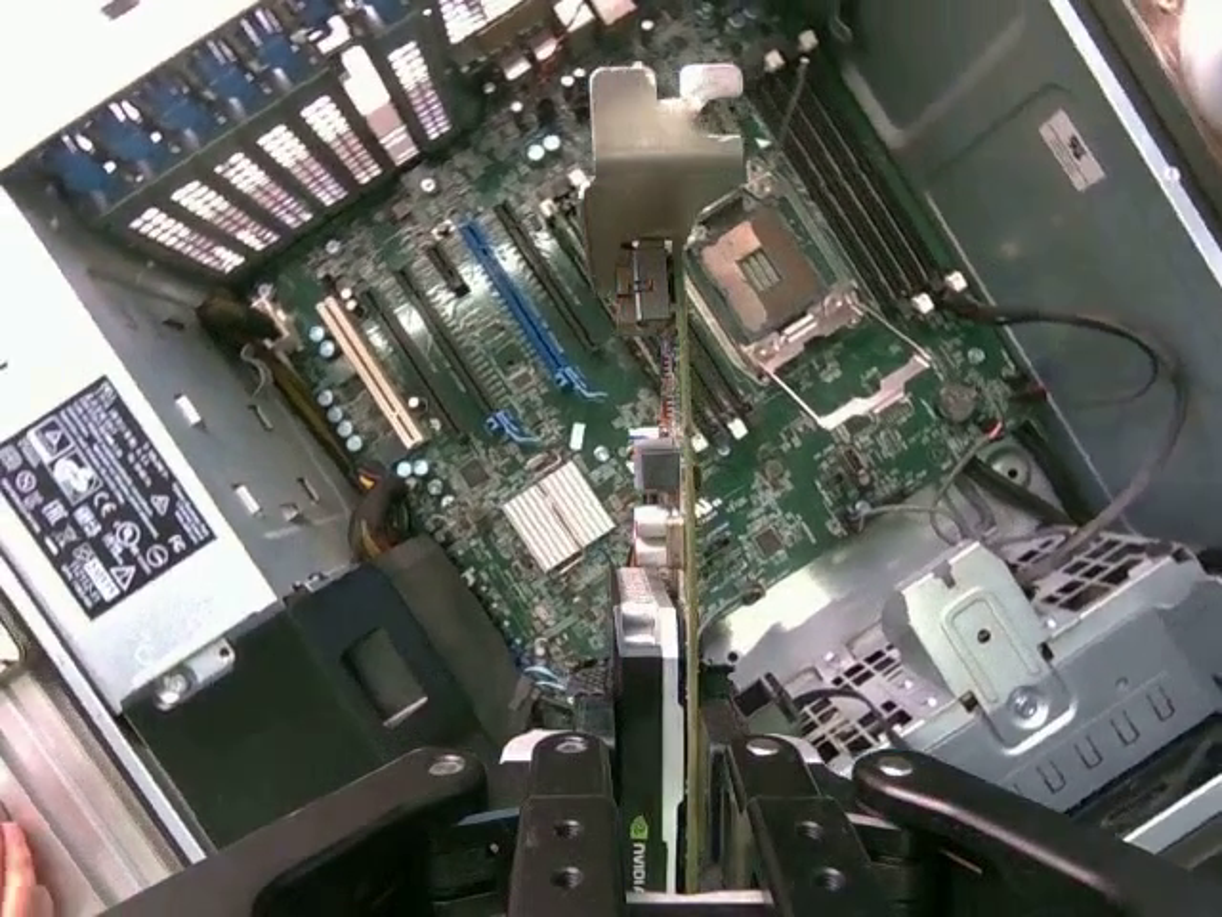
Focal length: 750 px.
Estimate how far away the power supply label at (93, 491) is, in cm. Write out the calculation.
Actual size ≈ 6.4 cm
Edge pixels: (42, 417), (154, 579)
Size in pixels = √((154 - 42)² + (579 - 417)²) = 197 px
Distance = focal length · actual size / size in pixels = 750 · 6.4 / 197 = 24.4 cm
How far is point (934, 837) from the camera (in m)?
0.092
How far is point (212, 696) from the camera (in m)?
0.247
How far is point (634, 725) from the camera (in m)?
0.131
